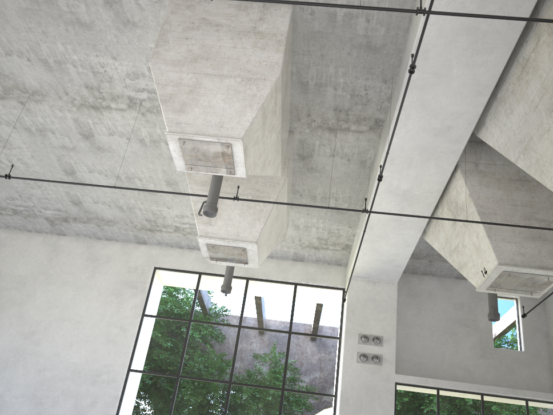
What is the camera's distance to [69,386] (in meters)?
13.5

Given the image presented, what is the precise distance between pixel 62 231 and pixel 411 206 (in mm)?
10920

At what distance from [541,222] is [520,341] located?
21.5 ft

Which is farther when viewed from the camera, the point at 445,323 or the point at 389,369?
the point at 445,323

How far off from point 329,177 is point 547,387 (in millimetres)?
8556

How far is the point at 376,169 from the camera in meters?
10.8

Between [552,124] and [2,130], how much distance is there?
11304 mm

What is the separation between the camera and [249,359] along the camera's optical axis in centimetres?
3100

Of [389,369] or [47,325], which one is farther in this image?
[47,325]

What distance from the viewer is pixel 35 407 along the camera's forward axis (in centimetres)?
1317

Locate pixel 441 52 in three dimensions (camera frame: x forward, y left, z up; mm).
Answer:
(7868, -2450, 2267)

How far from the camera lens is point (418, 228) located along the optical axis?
11856 millimetres

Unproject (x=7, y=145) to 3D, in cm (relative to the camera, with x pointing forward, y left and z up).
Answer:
(1251, 653, 148)

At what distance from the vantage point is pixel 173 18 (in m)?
8.21

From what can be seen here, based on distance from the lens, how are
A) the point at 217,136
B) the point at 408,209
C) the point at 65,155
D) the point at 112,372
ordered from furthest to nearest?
the point at 112,372 > the point at 65,155 > the point at 408,209 > the point at 217,136

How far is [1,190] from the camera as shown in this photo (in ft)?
47.0

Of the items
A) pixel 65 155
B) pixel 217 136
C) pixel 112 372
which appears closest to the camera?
pixel 217 136

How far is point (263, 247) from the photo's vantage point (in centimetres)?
1008

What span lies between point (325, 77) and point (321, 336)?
767cm

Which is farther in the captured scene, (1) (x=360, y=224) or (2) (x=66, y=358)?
(2) (x=66, y=358)

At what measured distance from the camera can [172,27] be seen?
26.6 ft

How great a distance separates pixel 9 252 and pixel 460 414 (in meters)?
27.1

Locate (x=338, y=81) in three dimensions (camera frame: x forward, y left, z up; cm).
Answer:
(956, -113, 226)
